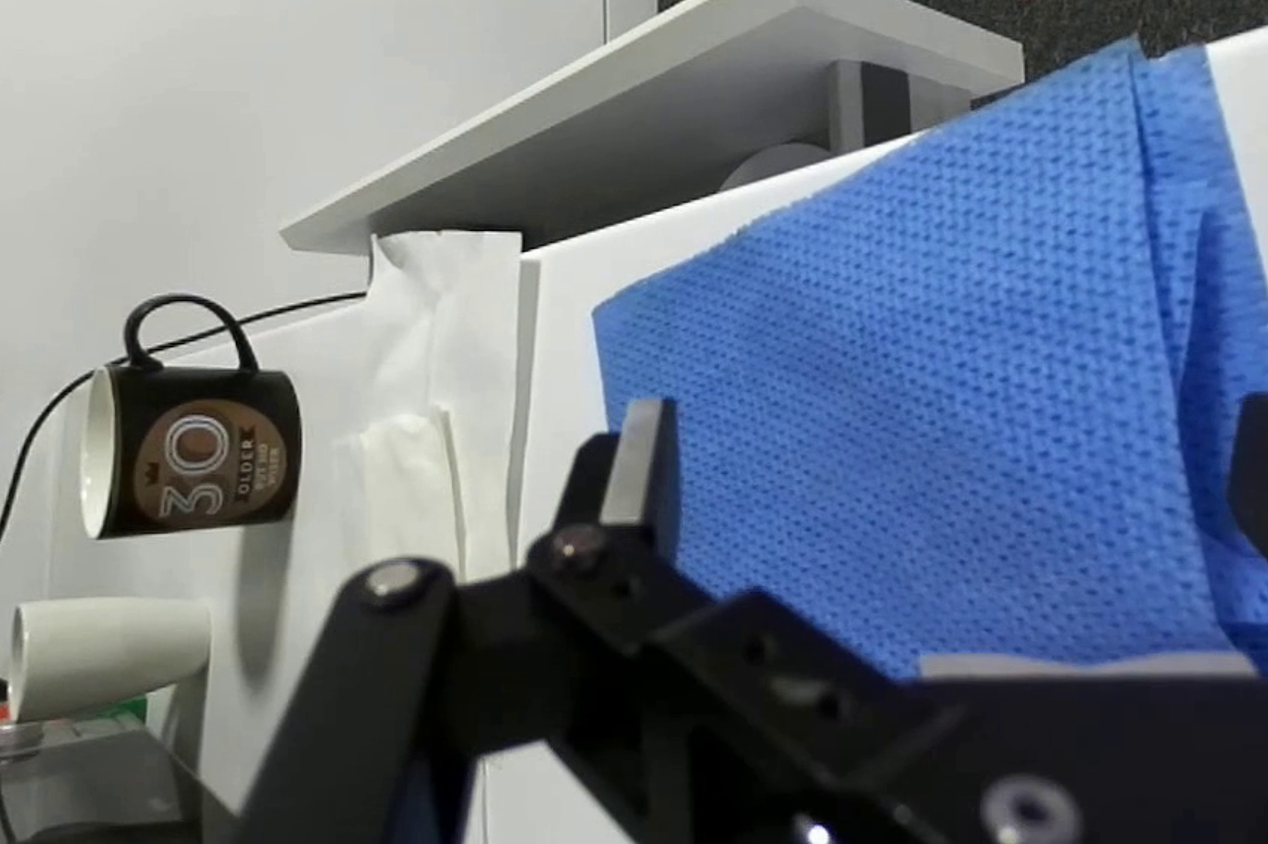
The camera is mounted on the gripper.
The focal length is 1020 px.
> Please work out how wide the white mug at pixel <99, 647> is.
I'd say 6.4 cm.
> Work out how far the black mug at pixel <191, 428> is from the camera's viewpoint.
It's about 52.0 cm away.
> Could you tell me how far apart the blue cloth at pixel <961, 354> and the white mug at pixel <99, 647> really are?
approx 62.9 cm
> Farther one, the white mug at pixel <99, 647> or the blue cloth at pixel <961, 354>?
My answer is the white mug.
